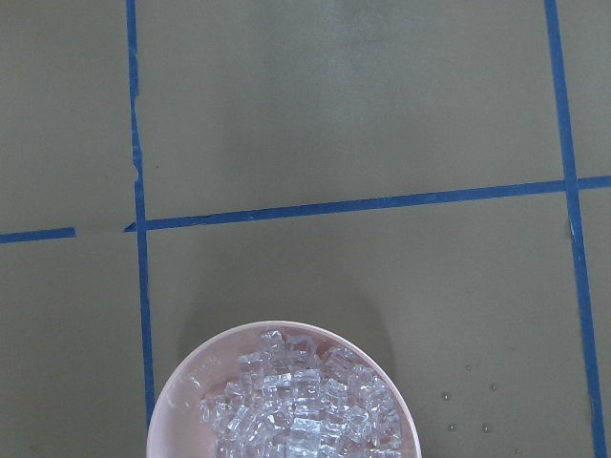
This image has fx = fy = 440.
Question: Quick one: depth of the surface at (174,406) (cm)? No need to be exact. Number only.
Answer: 35

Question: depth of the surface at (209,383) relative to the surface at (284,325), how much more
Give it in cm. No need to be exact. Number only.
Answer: 7

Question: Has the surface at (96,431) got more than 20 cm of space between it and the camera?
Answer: yes

